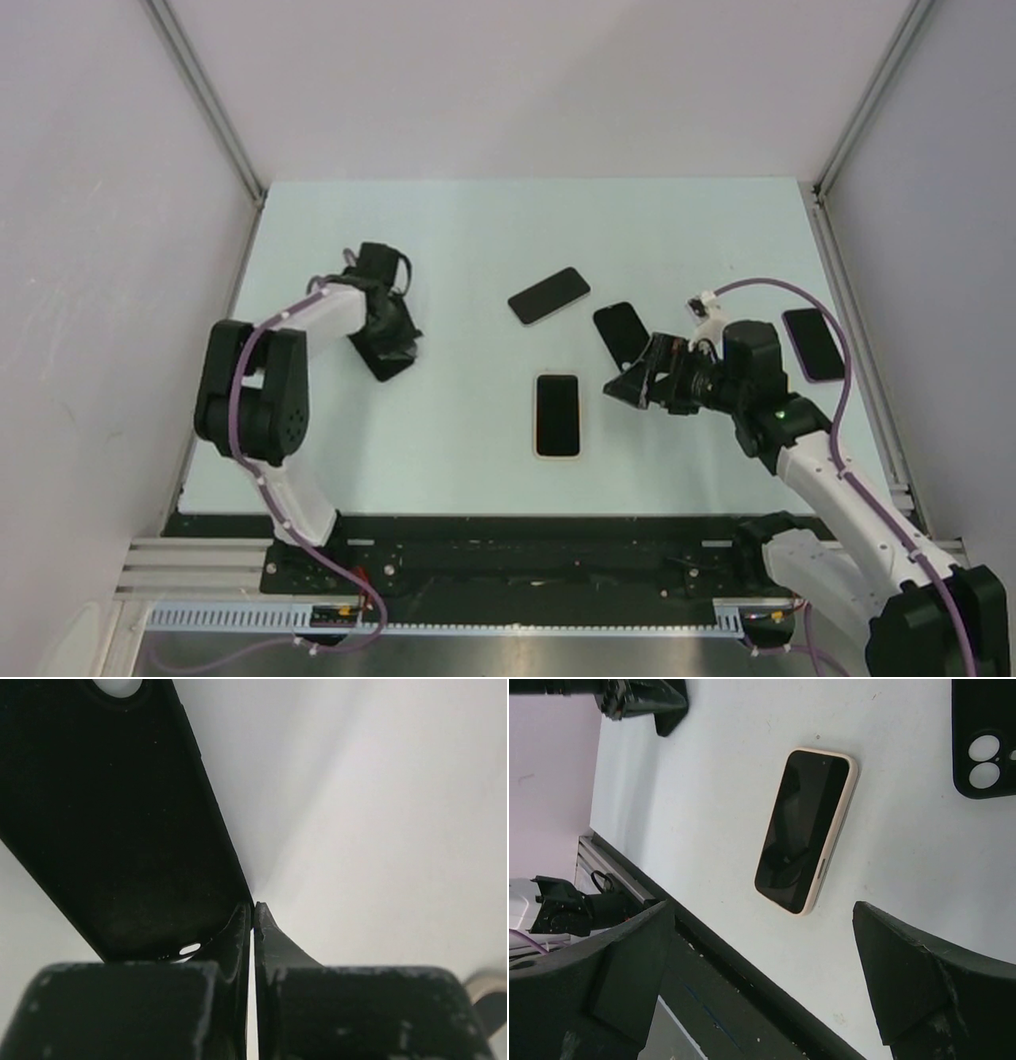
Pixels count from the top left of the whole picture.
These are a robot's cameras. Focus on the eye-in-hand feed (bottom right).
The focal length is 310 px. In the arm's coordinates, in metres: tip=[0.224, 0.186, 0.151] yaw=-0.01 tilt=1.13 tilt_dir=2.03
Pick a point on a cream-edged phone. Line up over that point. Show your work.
Cream-edged phone: pixel (806, 830)
Going straight down, the gripper lands at: (882, 898)
Gap right in the image: about -0.065 m
Gap up in the image: about 0.061 m
Image right, in the arm's axes = (cos(yaw), sin(yaw)) = (cos(-0.01), sin(-0.01)) = (1.000, -0.010)
Image up, in the arm's axes = (-sin(yaw), cos(yaw)) = (0.010, 1.000)
Move = gap right * image right + gap up * image up = -0.065 * (1.000, -0.010) + 0.061 * (0.010, 1.000) = (-0.064, 0.062) m
Target = tip + move = (0.224, 0.186) + (-0.064, 0.062) = (0.160, 0.248) m
Distance to move = sqrt((-0.064)^2 + 0.062^2) = 0.089 m
Lined up already (within 0.02 m)? 0.089 >= 0.02, so no
